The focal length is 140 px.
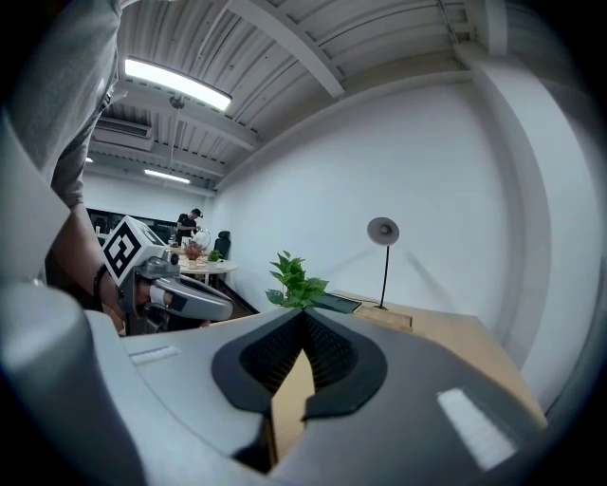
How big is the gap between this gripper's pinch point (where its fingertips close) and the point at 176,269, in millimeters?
200

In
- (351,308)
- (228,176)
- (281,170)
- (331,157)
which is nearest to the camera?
(351,308)

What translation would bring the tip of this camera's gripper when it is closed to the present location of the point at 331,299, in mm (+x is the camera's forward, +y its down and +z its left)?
(559, 240, -139)

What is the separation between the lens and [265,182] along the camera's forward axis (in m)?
1.984

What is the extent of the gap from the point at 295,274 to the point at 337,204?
0.848 metres

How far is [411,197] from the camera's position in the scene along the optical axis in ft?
2.652

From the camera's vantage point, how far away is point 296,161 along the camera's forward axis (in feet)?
5.188

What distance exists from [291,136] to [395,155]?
141.0 centimetres

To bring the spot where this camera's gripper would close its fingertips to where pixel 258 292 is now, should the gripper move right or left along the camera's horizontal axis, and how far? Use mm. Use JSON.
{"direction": "left", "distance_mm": 614}

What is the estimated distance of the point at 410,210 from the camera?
0.811 m

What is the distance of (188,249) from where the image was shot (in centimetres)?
104.7

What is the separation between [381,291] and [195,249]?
1.522 meters

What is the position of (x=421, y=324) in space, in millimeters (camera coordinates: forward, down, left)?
(514, 404, -558)

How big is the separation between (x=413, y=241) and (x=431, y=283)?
282 millimetres

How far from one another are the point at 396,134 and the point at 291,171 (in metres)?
1.157

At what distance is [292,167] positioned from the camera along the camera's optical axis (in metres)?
1.611

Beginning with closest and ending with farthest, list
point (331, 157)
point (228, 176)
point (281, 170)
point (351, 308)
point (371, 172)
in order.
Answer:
point (351, 308), point (371, 172), point (331, 157), point (281, 170), point (228, 176)

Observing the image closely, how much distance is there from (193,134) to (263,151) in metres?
1.545

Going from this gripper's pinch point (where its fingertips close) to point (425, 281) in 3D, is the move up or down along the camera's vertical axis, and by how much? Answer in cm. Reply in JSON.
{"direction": "down", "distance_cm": 20.3}

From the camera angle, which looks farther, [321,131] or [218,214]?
[218,214]

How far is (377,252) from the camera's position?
936mm

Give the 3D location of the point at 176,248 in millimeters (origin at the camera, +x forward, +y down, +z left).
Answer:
(2075, 156, 2278)

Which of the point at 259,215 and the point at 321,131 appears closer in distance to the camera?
the point at 321,131

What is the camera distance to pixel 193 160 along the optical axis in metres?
2.638

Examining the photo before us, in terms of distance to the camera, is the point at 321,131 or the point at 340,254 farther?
the point at 321,131

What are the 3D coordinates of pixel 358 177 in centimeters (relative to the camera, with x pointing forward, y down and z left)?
(107.4, -50.6, -43.4)

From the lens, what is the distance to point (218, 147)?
8.185 ft
